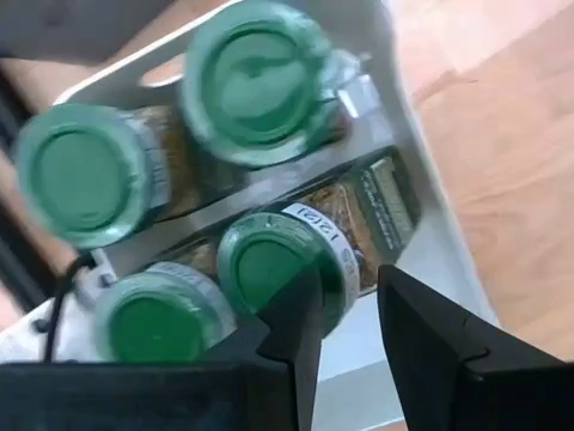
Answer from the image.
The picture puts the green-lidded jar @ column 260, row 83 at a depth of 10.5 centimeters.
For the green lid @ column 84, row 171, the width is 4.1 centimeters.
